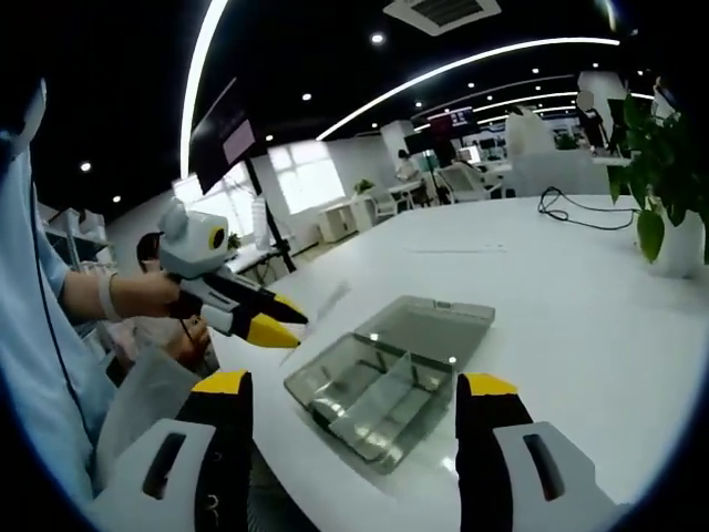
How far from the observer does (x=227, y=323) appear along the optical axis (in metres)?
0.192

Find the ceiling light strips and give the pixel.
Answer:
[197,67]

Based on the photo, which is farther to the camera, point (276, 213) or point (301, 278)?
point (276, 213)

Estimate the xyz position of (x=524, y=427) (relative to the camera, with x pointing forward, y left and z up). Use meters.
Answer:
(0.074, -0.084, -0.077)

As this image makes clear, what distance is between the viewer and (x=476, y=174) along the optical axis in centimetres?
180.9

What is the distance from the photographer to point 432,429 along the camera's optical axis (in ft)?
0.596

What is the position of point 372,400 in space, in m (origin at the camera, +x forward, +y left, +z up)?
(0.201, -0.017, -0.124)

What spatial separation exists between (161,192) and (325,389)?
18.084 ft

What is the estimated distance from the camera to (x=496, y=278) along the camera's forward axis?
375mm

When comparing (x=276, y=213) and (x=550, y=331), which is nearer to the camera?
(x=550, y=331)

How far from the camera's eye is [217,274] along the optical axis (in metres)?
0.250

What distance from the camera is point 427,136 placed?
317.6 centimetres

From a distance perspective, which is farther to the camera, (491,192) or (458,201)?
(458,201)

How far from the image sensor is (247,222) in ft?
15.081

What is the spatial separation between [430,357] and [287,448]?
0.197 meters

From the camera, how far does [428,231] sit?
811 millimetres

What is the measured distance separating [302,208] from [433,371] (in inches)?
212.71

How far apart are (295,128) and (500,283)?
17.955 feet
